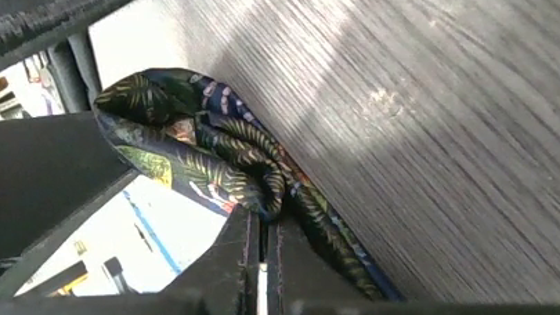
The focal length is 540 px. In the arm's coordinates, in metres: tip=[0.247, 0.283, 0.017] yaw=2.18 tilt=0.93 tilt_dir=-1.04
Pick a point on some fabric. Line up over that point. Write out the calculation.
Fabric: at (180, 126)
Where the gripper would land: (289, 205)
Offset right in the image ≈ -0.032 m
Offset up in the image ≈ 0.015 m
Image right, in the arm's axes = (cos(yaw), sin(yaw)) = (cos(2.18), sin(2.18)) = (-0.572, 0.820)
Image up, in the arm's axes = (-sin(yaw), cos(yaw)) = (-0.820, -0.572)
Move = offset right * image right + offset up * image up = -0.032 * (-0.572, 0.820) + 0.015 * (-0.820, -0.572) = (0.006, -0.035) m
Target = tip + move = (0.247, 0.283) + (0.006, -0.035) = (0.253, 0.248) m
Distance to move = sqrt(0.006^2 + (-0.035)^2) = 0.036 m
Lined up to begin with (within 0.02 m)? 0.036 >= 0.02, so no
